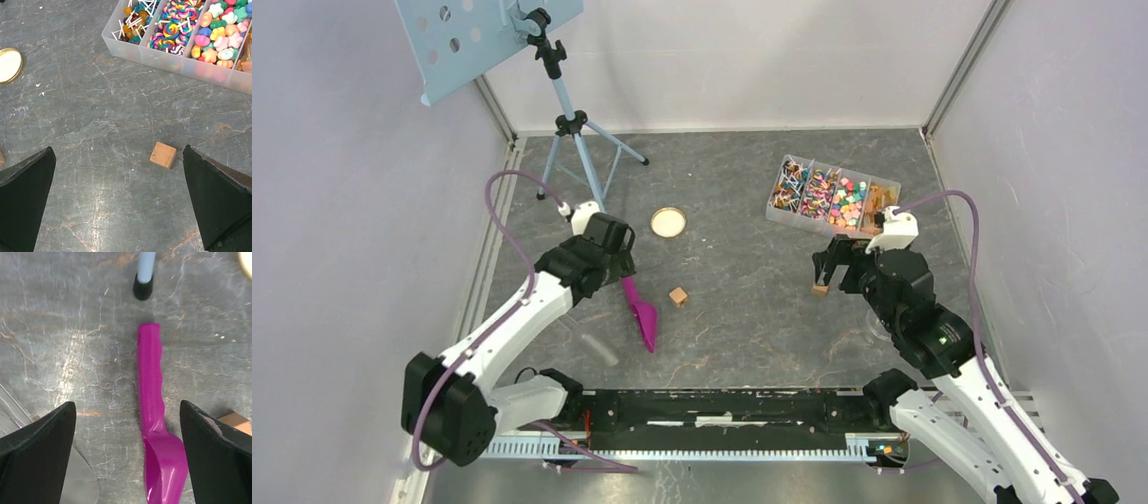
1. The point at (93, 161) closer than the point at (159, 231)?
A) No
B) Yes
A)
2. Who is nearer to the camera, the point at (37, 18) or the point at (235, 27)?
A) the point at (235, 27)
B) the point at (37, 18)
A)
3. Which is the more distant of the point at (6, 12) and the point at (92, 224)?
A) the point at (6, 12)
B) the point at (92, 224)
A)
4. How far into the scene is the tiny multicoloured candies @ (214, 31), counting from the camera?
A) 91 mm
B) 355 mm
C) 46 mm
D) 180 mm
B)
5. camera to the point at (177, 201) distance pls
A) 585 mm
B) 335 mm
B)
